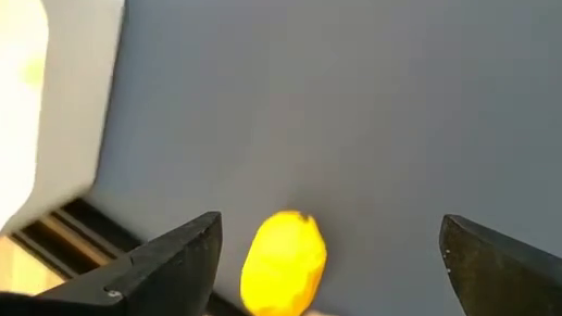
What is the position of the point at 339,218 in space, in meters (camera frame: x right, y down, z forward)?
(0.036, 0.038, 0.216)

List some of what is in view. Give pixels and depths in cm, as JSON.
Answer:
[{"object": "lemon", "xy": [282, 267], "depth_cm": 19.5}]

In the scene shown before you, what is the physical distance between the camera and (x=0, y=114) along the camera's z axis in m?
0.30

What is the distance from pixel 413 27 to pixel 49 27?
19.4 centimetres

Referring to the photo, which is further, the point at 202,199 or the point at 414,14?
the point at 202,199

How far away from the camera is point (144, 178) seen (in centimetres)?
26.8

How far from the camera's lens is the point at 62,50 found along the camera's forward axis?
21.2 cm

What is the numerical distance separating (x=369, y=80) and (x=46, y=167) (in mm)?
216

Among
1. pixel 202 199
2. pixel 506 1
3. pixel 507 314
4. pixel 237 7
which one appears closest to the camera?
pixel 507 314

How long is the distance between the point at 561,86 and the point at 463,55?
0.04 metres

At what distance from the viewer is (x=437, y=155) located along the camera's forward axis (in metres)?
0.19

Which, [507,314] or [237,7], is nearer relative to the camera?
[507,314]

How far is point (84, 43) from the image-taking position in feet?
0.74

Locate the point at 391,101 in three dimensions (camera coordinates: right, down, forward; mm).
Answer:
(60, -30, 189)

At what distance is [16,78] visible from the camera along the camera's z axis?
0.28 metres

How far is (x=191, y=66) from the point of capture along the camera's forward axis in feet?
0.75

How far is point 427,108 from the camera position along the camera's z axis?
0.599ft
